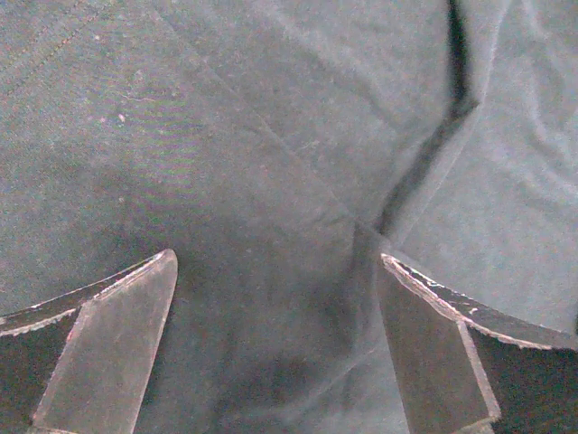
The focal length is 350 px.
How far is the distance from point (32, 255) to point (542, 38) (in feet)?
1.06

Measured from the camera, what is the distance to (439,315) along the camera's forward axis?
0.09 m

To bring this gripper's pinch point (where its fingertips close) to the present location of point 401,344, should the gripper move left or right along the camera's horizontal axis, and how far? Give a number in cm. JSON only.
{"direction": "right", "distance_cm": 4.3}

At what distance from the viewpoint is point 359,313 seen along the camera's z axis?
193 mm

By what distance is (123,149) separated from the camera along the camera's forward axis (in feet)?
0.47

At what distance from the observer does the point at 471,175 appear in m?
0.22

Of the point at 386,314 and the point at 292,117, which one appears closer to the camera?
the point at 386,314

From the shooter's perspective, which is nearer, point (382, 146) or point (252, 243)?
point (252, 243)

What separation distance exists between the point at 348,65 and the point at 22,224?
162 mm

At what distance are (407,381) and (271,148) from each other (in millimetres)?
112

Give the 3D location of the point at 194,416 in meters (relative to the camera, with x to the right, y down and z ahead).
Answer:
(-0.043, 0.090, 0.161)

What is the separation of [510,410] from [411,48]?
0.19 metres

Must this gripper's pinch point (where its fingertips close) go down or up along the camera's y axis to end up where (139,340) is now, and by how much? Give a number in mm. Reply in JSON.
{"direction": "down", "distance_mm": 22}

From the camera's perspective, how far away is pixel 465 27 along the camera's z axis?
0.21 metres

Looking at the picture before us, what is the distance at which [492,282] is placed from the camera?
0.765ft

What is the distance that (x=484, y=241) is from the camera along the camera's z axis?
0.23 m

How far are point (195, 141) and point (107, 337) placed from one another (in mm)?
89

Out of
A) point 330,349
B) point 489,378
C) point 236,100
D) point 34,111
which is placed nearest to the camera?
point 489,378

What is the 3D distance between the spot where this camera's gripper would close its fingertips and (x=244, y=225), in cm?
2.6

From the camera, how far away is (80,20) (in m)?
0.14

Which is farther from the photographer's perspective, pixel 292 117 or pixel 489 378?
pixel 292 117

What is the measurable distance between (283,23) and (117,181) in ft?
0.34

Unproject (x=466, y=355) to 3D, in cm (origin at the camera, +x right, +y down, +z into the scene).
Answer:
(3.7, 2.8, 7.3)

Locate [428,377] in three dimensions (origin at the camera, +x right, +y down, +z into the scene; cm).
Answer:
(3.7, 4.2, 9.3)

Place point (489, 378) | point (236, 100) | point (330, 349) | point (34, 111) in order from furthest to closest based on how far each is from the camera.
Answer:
point (330, 349) → point (236, 100) → point (34, 111) → point (489, 378)

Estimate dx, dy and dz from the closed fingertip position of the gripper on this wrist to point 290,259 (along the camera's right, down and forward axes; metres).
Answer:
(0.007, 0.002, 0.026)

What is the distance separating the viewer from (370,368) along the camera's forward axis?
0.20m
